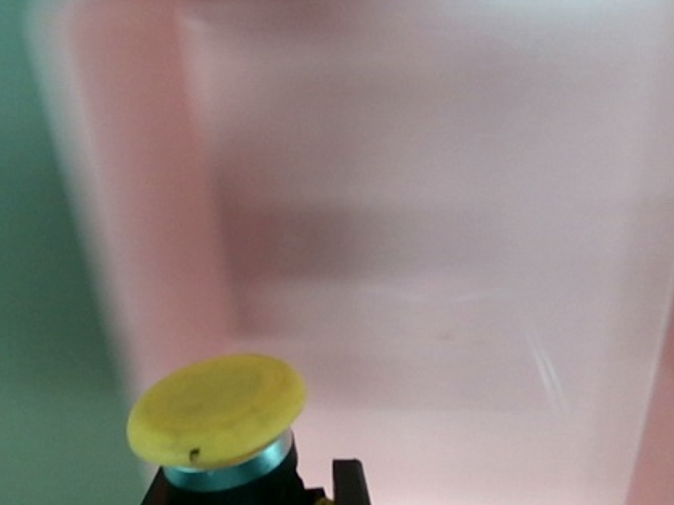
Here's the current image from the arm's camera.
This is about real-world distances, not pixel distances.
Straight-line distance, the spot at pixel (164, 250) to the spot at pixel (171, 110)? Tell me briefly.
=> It comes to 5.8 centimetres.
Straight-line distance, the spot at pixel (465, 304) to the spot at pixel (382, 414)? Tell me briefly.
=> It comes to 8.3 centimetres.
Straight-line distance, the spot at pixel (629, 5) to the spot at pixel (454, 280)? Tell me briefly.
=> It comes to 13.7 centimetres.
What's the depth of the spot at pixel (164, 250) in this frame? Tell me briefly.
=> Estimated at 25.3 centimetres.
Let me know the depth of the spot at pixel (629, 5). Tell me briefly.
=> It's about 24.7 centimetres away.
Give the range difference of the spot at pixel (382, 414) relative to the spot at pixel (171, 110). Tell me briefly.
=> The spot at pixel (382, 414) sits 9.2 centimetres further back.
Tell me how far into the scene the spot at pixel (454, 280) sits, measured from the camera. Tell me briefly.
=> Roughly 30.8 centimetres.
